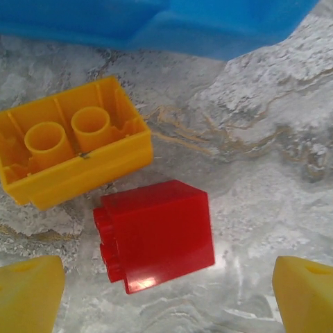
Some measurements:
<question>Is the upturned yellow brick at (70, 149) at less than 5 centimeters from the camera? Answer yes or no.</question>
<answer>no</answer>
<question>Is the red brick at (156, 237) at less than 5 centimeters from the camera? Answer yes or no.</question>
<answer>no</answer>
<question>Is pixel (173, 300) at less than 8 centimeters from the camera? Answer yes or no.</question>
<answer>no</answer>
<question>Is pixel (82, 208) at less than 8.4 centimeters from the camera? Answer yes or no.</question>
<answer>no</answer>
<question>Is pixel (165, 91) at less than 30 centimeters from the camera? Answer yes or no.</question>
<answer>yes</answer>
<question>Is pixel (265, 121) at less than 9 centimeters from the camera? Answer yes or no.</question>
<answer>no</answer>
